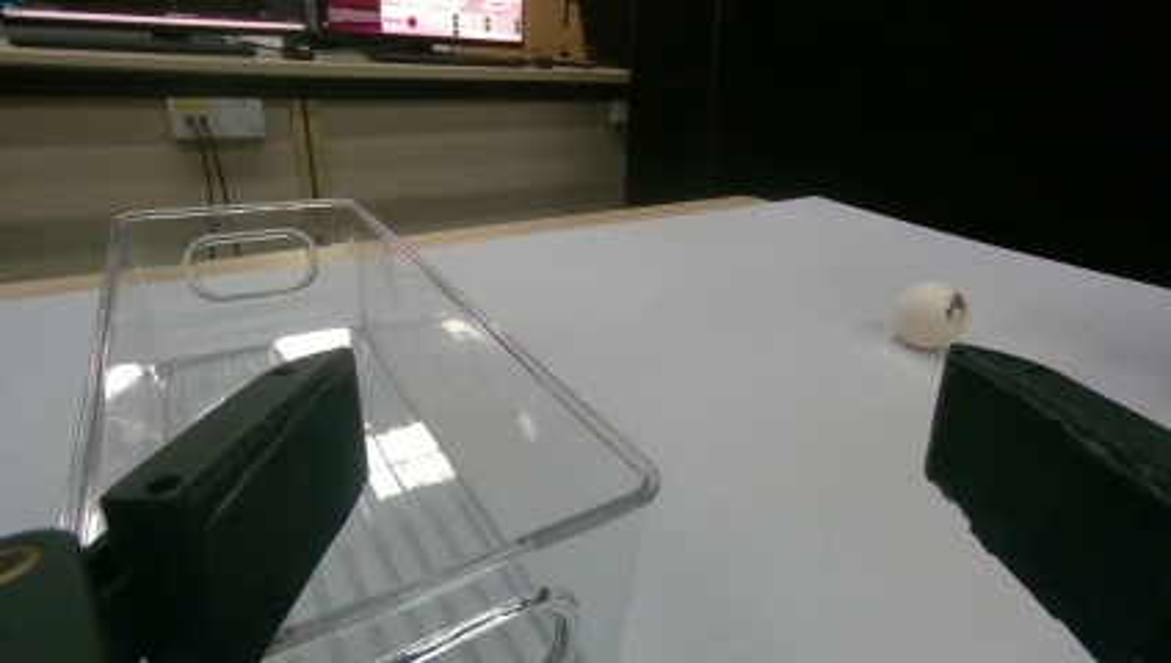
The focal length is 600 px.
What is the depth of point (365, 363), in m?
0.305
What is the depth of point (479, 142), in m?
1.644
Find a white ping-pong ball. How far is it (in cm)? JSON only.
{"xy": [932, 313], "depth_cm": 34.0}
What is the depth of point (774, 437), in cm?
27.0
